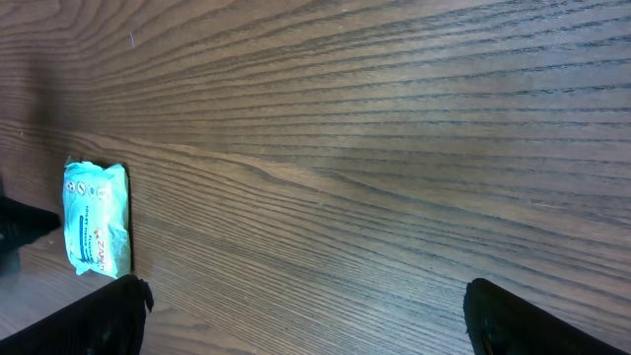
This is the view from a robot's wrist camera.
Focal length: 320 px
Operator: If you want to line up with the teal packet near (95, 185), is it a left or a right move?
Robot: Left.
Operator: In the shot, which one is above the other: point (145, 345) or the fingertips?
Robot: The fingertips.
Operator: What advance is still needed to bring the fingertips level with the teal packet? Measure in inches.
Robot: 7.5 inches.
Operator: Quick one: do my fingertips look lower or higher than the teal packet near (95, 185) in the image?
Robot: Lower.
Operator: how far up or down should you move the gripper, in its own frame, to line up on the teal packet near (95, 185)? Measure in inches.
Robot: Down: 2.3 inches.
